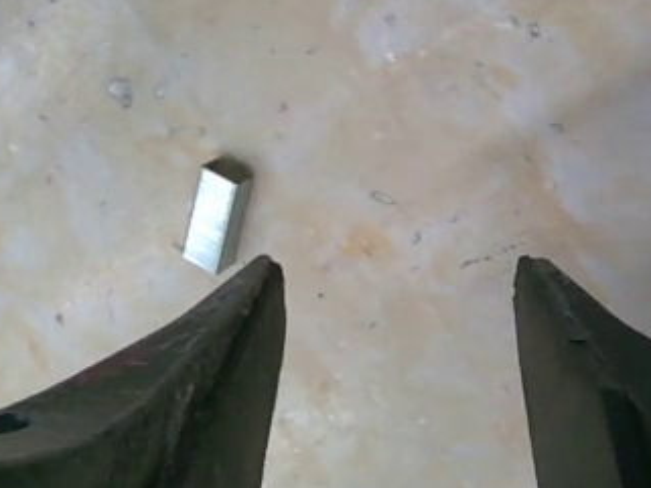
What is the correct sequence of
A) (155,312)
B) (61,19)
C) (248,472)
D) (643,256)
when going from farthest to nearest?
(155,312) → (61,19) → (643,256) → (248,472)

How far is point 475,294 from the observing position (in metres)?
0.198

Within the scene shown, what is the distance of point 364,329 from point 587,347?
0.409 ft

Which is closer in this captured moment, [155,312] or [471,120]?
[471,120]

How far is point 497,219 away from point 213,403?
107 mm

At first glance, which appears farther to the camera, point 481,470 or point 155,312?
point 155,312

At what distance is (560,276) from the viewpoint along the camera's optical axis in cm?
12.8

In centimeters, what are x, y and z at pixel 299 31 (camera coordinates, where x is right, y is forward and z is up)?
(-0.6, 19.5, 5.3)

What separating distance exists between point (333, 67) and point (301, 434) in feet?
0.369

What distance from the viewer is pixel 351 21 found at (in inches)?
7.34

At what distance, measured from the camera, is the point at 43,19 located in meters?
0.236

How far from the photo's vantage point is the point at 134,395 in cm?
8.6

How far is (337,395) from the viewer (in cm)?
23.3

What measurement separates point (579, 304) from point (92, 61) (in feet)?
0.555

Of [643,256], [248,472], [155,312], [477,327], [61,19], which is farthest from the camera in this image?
[155,312]

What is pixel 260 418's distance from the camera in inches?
5.04

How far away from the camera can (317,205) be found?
8.34 inches

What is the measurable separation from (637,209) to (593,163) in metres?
0.014

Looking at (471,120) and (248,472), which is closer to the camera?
(248,472)

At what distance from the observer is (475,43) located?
0.173m

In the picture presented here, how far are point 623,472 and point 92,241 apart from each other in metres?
0.212

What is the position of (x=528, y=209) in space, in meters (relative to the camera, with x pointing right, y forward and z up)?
(0.047, 0.182, 0.008)

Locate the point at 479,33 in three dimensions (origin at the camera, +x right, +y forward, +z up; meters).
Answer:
(0.034, 0.172, 0.047)
